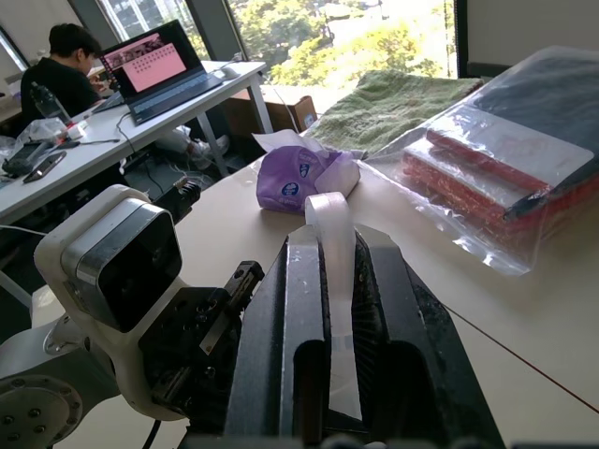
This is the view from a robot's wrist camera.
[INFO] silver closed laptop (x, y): Not in view.
[INFO] pixel of the laptop: (153, 69)
[INFO] the spot at pixel (61, 387) camera range: 201 millimeters.
[INFO] the spot at pixel (567, 201) depth: 348 millimeters.
